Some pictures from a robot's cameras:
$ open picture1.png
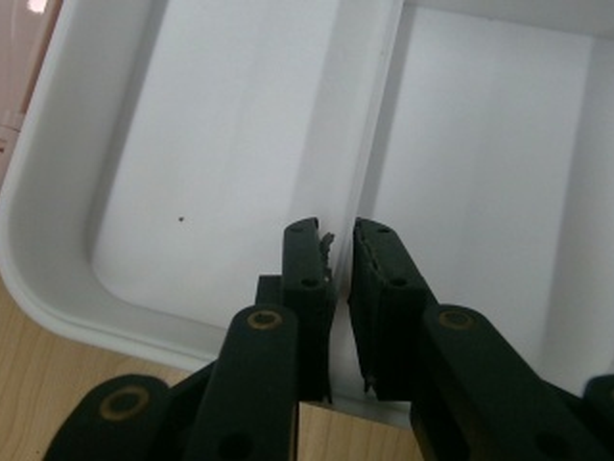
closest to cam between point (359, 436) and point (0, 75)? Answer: Point (0, 75).
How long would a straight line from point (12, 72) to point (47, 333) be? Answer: 14.2 cm.
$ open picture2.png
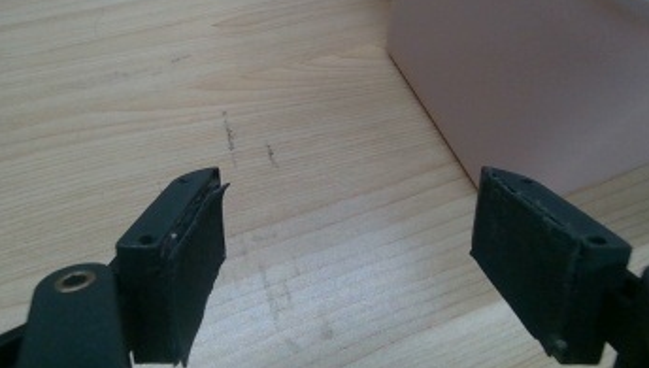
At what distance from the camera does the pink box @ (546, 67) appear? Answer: 16.1 cm.
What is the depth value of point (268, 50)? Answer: 27.1 cm.
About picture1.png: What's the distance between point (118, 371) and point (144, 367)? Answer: 1.6 cm.
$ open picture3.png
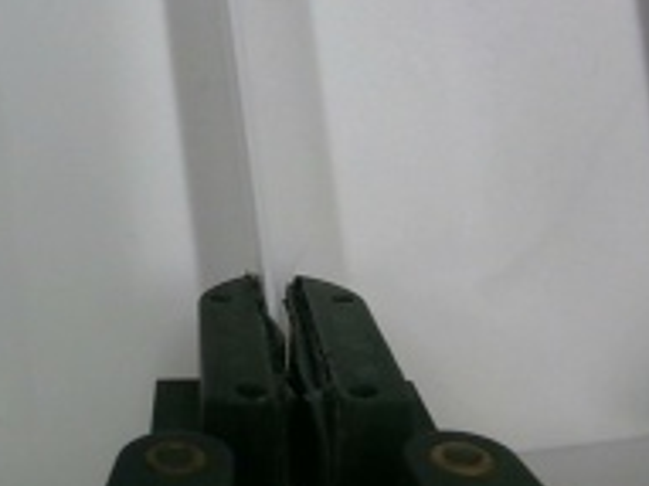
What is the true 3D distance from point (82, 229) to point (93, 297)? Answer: 1.7 cm.
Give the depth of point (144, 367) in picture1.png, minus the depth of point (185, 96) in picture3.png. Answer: 3.2 cm.
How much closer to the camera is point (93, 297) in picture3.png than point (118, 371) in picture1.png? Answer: 4.1 cm.
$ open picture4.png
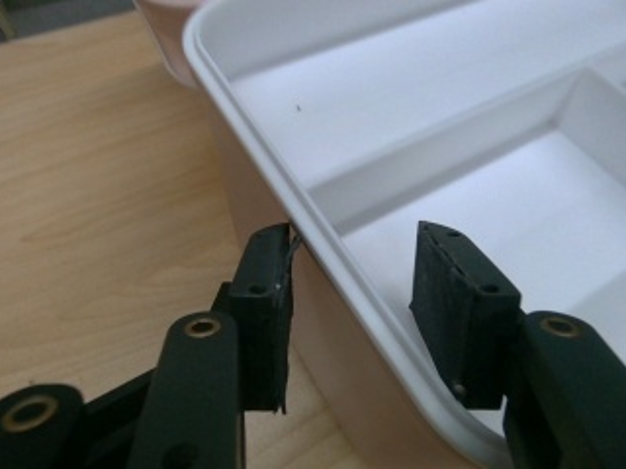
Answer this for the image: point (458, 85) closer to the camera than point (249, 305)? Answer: No.
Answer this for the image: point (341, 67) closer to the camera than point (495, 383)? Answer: No.
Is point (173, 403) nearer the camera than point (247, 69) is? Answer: Yes.
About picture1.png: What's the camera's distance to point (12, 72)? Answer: 13.0 cm.
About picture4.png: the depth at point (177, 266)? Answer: 22.6 cm.
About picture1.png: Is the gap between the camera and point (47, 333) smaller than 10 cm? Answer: No.
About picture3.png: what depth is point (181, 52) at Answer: 17.7 cm.
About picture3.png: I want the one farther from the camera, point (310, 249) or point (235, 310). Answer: Point (310, 249).
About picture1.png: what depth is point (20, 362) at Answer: 21.3 cm.
